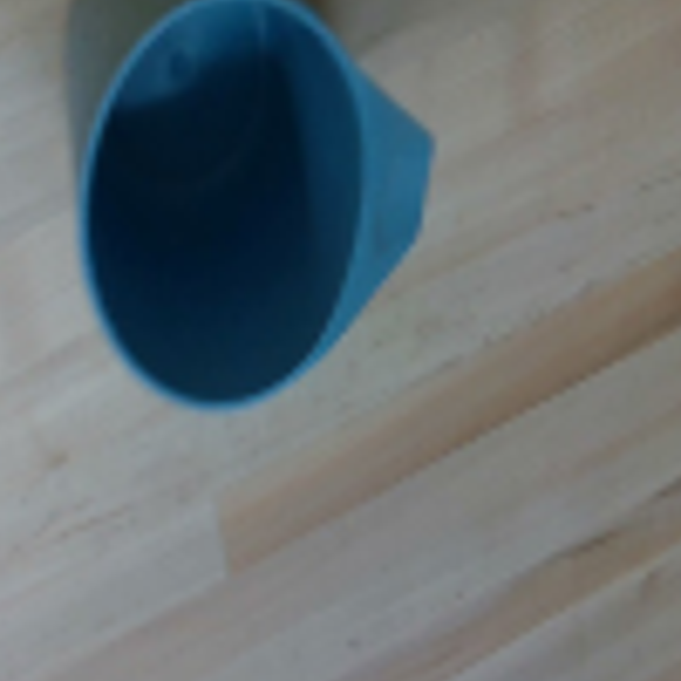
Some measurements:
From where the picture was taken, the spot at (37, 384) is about 317 mm away.
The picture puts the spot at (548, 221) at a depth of 365 mm.
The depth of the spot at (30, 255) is 301 mm.
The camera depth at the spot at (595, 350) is 401 mm.
